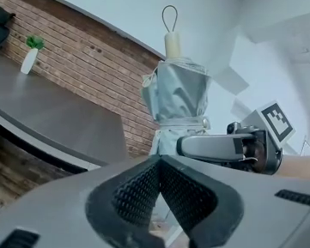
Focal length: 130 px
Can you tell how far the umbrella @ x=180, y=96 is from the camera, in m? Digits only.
0.156
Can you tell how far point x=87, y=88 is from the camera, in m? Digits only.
1.064
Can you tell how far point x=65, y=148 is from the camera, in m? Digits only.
0.383
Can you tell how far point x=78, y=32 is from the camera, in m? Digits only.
0.887
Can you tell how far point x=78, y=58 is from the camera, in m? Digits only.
0.960
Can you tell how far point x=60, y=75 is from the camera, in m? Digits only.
0.959
